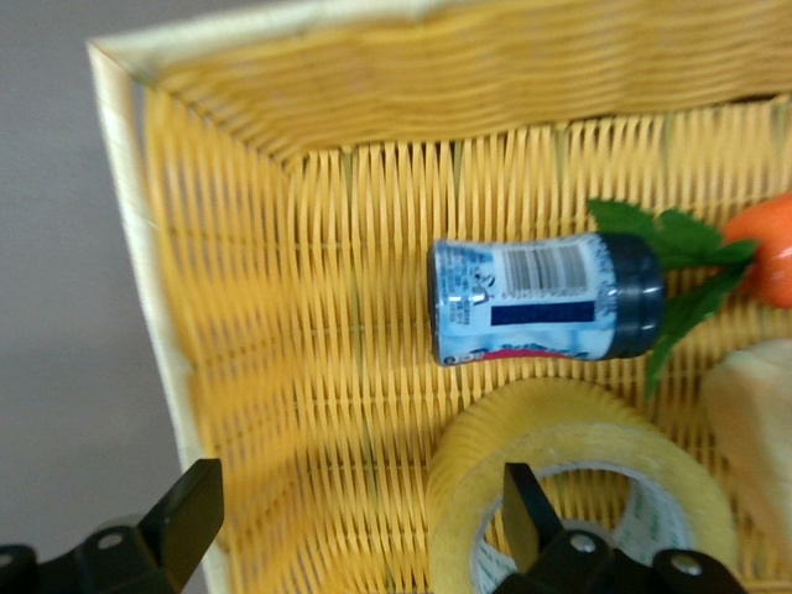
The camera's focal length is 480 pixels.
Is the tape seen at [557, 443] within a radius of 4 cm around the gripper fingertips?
no
